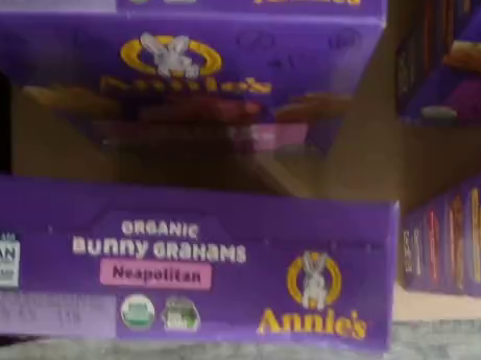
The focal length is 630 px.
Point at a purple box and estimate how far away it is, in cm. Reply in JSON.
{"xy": [39, 258], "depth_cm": 17.9}
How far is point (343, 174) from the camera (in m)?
0.385
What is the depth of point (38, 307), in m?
0.179
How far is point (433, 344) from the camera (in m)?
0.447
